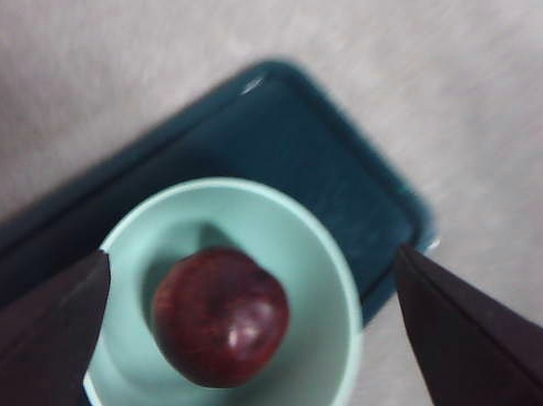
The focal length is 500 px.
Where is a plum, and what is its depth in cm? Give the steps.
Position in the image: (221, 315)
Edges: (177, 369), (259, 265)
Apparent size = √((259 − 177)² + (369 − 265)²) = 132 px
Actual size ≈ 5.7 cm
Depth = focal length × actual size / apparent size = 500 × 5.7 / 132 = 21.6 cm
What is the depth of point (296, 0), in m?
0.375
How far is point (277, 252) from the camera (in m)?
0.263
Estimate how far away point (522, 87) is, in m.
0.402
